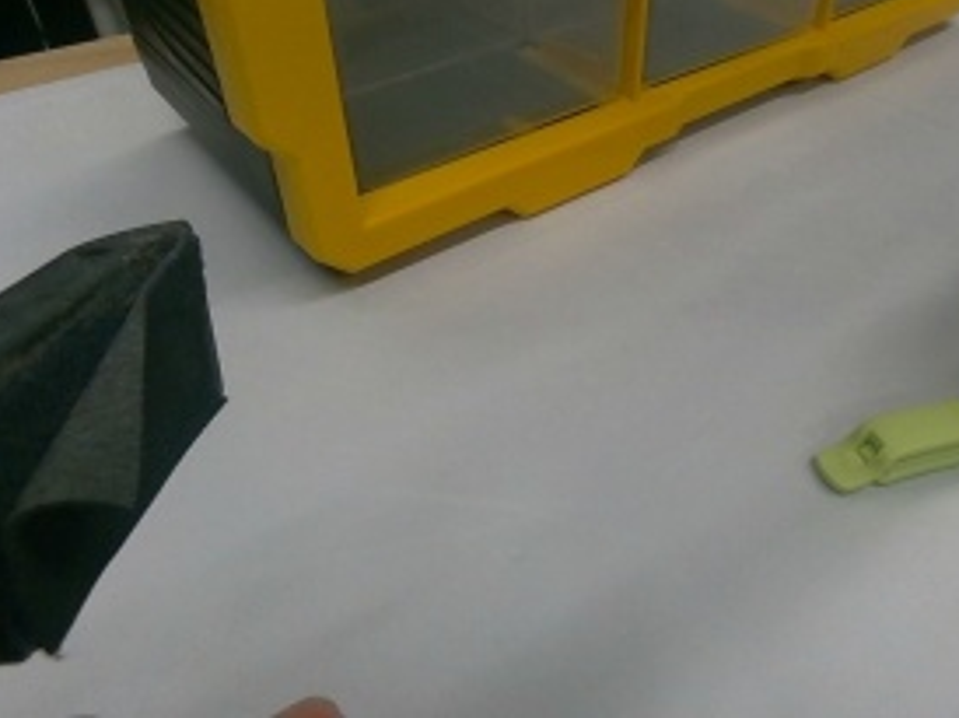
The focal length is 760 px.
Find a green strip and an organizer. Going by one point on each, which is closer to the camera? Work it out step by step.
Green strip: at (908, 450), depth ≈ 18.0 cm
Organizer: at (568, 36), depth ≈ 25.8 cm
Comparison: 18.0 < 25.8
Answer: green strip
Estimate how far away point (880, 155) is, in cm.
31.5
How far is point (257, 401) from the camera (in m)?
0.203
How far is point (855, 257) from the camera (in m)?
0.260
